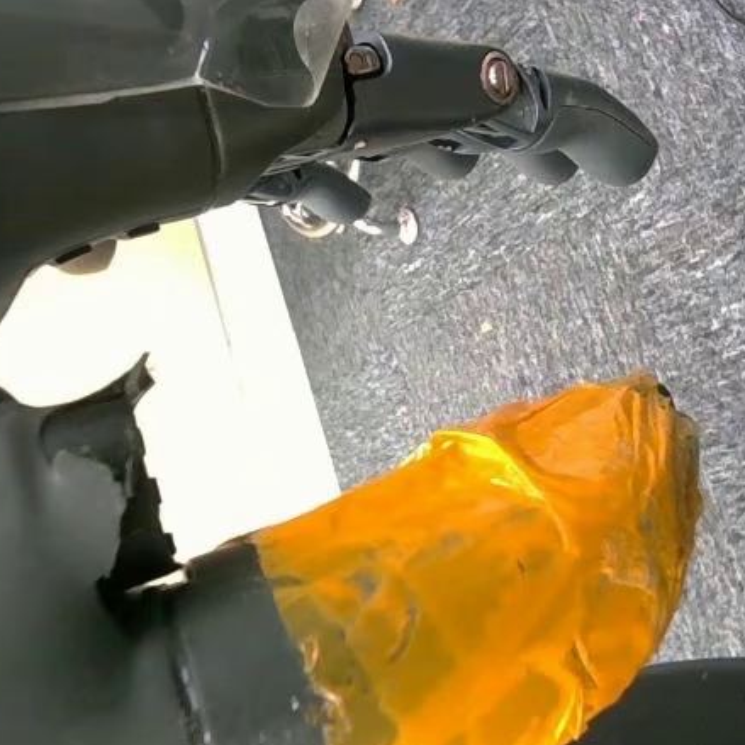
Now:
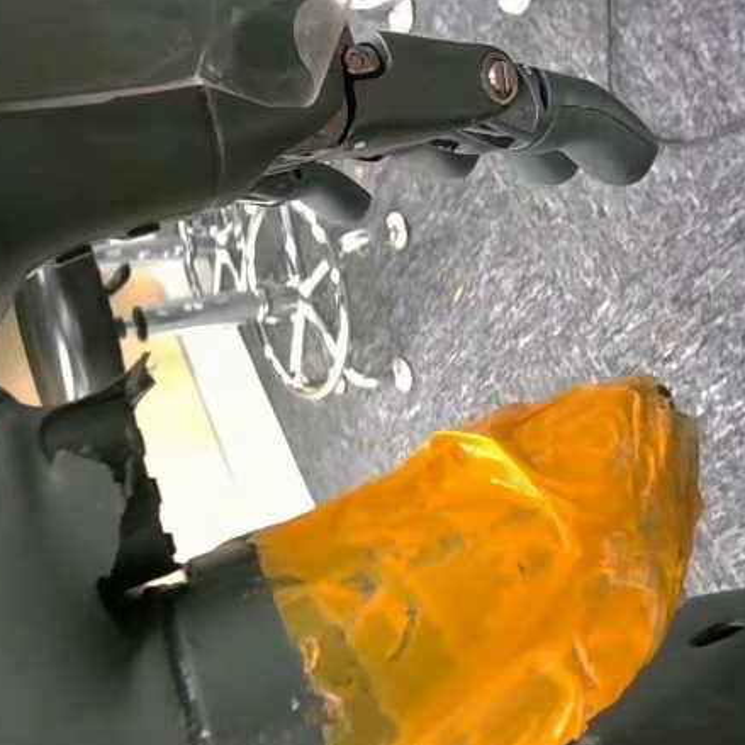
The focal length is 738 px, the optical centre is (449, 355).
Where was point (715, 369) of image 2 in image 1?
[742, 286]
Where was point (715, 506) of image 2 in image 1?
[707, 422]
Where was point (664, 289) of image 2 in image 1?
[707, 191]
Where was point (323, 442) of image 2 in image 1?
[314, 278]
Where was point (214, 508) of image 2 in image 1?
[195, 328]
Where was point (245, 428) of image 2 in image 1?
[235, 252]
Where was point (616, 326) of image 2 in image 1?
[646, 221]
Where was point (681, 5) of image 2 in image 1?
out of view
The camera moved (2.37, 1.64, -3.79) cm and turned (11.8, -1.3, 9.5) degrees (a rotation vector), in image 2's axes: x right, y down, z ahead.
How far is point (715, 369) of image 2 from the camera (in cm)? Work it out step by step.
Match in image 1: (742, 286)
Lens distortion: small
Without the rotation = (742, 286) rotated by (-11.8, 1.3, -9.5) degrees = (757, 389)
Shift in x = 757 - 715 = 42 px
Pixels from centre = 757 - 449 = 308 px
Depth = (focal length * move right - pixels from centre * move ahead) / shift = (738 * 2.37 - 308 * (-3.79)) / 42 = (1749.06 - (-1167.32)) / 42 = 2916.38 / 42 = 69.4 cm
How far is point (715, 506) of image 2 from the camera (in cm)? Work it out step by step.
Match in image 1: (707, 422)
Lens distortion: small
Without the rotation = (707, 422) rotated by (-11.8, 1.3, -9.5) degrees = (756, 533)
Shift in x = 756 - 715 = 41 px
Pixels from centre = 756 - 449 = 307 px
Depth = (focal length * move right - pixels from centre * move ahead) / shift = (738 * 2.37 - 307 * (-3.79)) / 41 = (1749.06 - (-1163.53)) / 41 = 2912.59 / 41 = 71.0 cm
